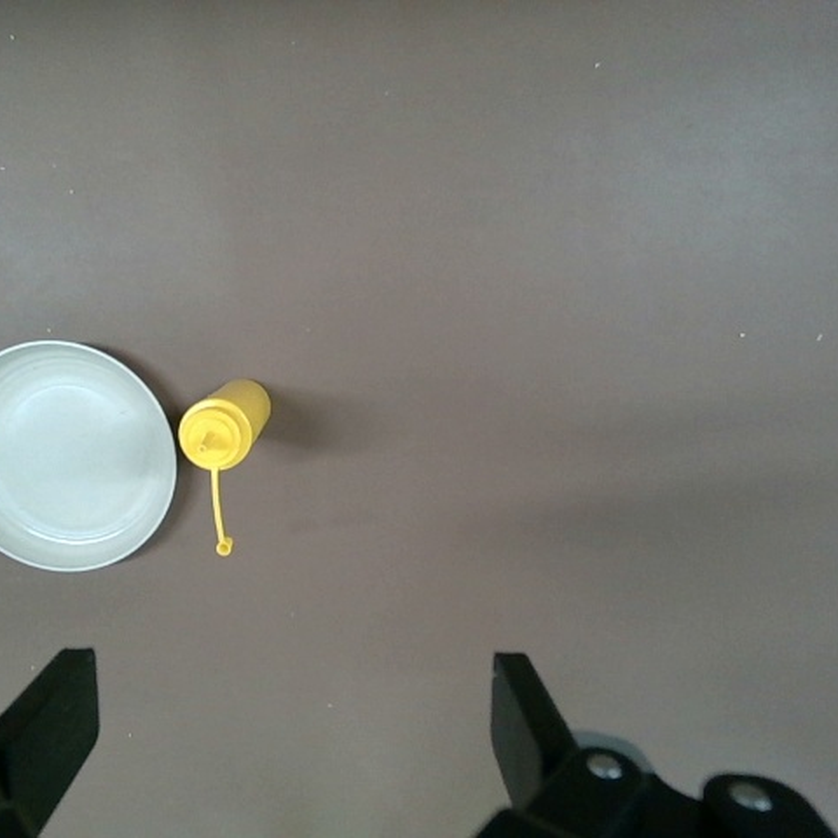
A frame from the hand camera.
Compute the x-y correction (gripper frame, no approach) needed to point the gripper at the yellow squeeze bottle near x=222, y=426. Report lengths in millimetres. 63 millimetres to the left, 26 millimetres up
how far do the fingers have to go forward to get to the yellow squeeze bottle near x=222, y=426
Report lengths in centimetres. 26.5 centimetres
